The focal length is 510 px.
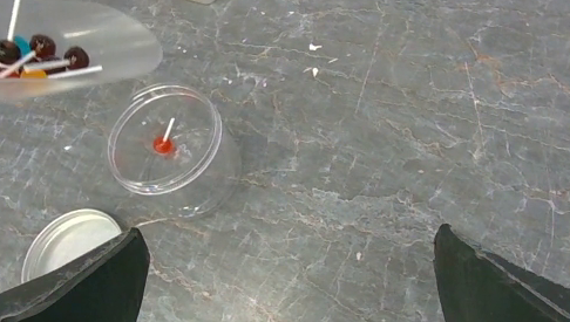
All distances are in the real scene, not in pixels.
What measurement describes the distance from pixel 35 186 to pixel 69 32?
0.189 m

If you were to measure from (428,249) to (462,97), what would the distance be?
0.120m

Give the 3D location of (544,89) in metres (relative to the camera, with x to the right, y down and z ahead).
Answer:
(0.185, -0.051, 0.359)

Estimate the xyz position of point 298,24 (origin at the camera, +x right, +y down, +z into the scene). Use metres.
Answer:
(0.012, -0.117, 0.441)

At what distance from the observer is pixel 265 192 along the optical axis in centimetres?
37.4

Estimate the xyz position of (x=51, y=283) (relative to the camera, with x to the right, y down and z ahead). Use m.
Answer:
(-0.047, 0.025, 0.100)

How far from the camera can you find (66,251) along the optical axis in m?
0.390

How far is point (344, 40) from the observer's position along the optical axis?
42.1 cm

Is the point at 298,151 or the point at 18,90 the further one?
the point at 298,151

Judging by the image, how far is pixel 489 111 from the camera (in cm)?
36.2

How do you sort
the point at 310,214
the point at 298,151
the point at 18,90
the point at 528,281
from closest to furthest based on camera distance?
the point at 528,281, the point at 18,90, the point at 310,214, the point at 298,151

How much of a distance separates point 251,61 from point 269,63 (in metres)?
0.016

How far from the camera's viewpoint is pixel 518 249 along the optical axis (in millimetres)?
313

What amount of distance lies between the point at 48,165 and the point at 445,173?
32.4 cm

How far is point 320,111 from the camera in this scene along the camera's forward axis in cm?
39.5

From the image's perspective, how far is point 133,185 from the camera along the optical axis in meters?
0.337

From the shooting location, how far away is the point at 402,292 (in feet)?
1.045

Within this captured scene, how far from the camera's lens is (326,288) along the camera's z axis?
33.1cm

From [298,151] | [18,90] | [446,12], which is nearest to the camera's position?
[18,90]

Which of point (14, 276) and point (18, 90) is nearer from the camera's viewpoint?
point (18, 90)

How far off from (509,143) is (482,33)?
0.098 m

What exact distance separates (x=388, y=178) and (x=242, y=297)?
13.1cm
